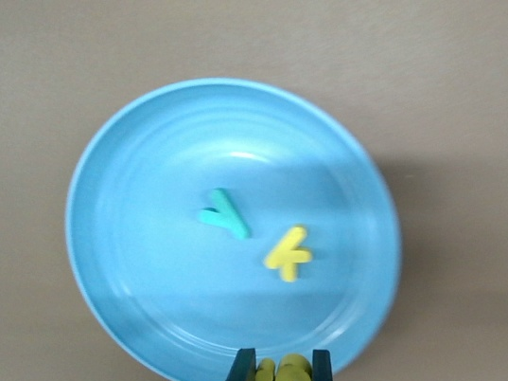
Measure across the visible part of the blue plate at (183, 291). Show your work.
True size ≈ 19.1 cm
Edge pixels: (67, 248), (393, 211)
Apparent size = √((393 − 67)² + (248 − 211)²) = 328 px
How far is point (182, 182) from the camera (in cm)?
22.2
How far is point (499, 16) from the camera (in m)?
0.191
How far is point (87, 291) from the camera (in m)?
0.226
